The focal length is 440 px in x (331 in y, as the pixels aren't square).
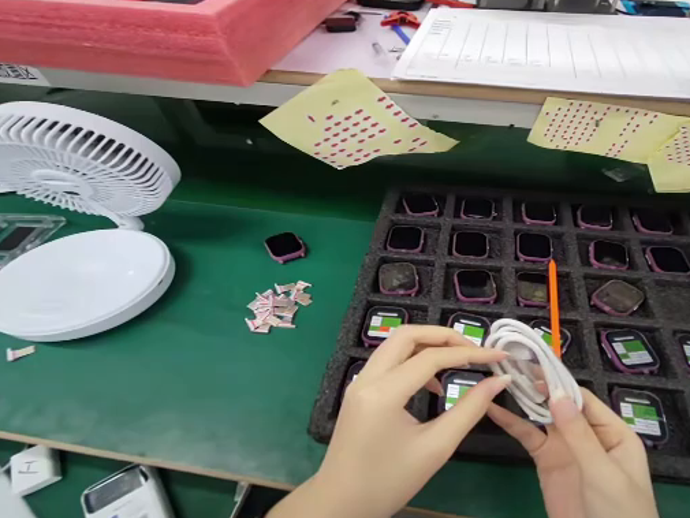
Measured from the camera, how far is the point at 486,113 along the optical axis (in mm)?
340

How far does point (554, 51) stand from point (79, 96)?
3.289 feet

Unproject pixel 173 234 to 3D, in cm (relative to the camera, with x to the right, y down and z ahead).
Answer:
(-20.4, -4.4, 57.7)

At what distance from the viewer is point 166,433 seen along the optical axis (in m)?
0.409

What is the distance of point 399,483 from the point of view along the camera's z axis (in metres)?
0.225

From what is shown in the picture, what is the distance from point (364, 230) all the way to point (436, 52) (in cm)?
28.2

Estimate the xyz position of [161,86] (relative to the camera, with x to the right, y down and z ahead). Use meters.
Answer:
(-0.173, -0.220, 0.428)

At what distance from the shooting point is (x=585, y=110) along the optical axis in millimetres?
307

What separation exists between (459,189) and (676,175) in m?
0.237

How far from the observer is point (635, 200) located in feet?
1.571

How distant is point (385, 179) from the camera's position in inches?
36.66

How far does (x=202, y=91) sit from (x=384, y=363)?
1.199 feet

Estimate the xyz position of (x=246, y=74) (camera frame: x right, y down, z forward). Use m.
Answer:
(-0.076, -0.191, 0.335)

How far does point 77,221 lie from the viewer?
0.605 metres

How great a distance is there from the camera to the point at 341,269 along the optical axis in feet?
1.648

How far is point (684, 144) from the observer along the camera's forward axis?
0.307 m
